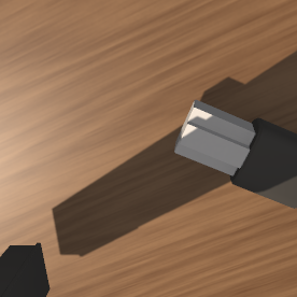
Kindly provide the distance between the spot at (169, 165) and the plug near (258, 156). 25 millimetres
How far does the plug near (258, 156) lie from the point of view of this shot? 82 millimetres
If I'm looking through this camera, how far away is the spot at (148, 296)? 116 millimetres
